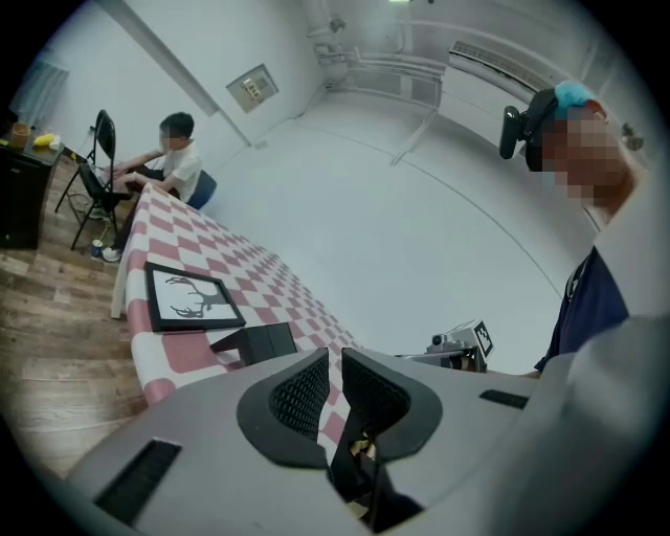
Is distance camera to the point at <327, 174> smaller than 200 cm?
yep
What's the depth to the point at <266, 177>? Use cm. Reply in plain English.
From the viewpoint of this photo, the point at <266, 177> is 154.1 cm away.
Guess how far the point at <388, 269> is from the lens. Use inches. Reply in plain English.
The depth of the point at <388, 269> is 40.1 in.
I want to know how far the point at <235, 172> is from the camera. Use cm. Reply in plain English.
The z-distance from the camera to the point at <235, 172> is 175.7 cm.
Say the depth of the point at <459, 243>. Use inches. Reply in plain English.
From where the picture was taken, the point at <459, 243> is about 36.6 in away.
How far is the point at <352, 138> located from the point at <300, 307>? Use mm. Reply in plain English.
The 3D distance between the point at <352, 138> and the point at <300, 307> comes to 1718 mm.
